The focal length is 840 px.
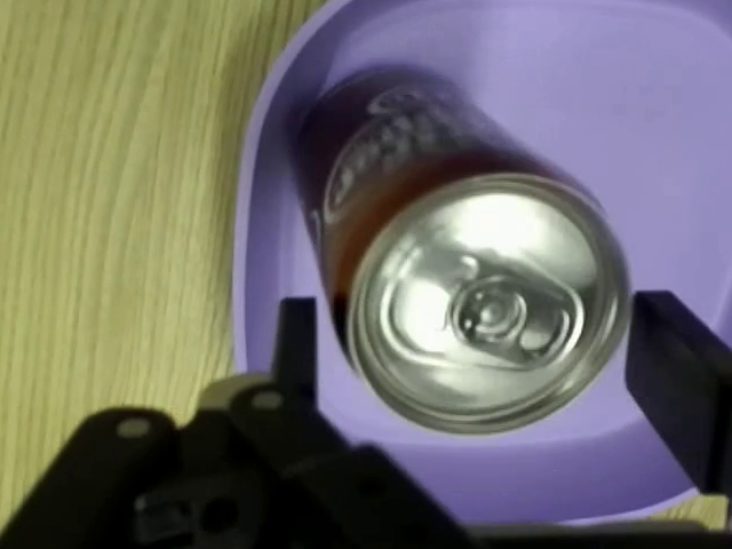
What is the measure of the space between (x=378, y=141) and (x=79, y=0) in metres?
0.103

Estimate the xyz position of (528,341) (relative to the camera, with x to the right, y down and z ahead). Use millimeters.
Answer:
(29, 12, 154)

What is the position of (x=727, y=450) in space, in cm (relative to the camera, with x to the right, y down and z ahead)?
(5.7, 2.8, 13.7)

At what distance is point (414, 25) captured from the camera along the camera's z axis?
0.241 meters

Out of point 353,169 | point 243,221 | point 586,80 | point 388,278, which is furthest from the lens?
point 586,80

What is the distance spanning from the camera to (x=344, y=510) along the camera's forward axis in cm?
9.3

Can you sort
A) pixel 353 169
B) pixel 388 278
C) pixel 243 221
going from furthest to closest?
pixel 243 221
pixel 353 169
pixel 388 278

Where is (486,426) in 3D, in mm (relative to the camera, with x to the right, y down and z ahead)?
(22, 28, 159)

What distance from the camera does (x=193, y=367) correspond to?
0.901 feet

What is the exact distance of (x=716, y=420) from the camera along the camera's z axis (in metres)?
0.138

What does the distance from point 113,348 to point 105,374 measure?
10 mm

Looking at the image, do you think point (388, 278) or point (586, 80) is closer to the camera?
point (388, 278)

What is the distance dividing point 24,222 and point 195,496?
0.159 meters

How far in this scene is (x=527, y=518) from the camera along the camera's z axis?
298 millimetres

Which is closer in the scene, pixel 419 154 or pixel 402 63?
pixel 419 154

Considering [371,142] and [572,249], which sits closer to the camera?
[572,249]

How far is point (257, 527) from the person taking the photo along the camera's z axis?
0.120m

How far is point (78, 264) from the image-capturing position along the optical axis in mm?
254

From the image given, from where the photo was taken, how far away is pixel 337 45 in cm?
23.3

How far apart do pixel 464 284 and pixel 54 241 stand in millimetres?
151

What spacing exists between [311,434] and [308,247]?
0.490ft

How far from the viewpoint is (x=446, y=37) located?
24.4 cm

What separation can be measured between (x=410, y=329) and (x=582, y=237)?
1.38 inches
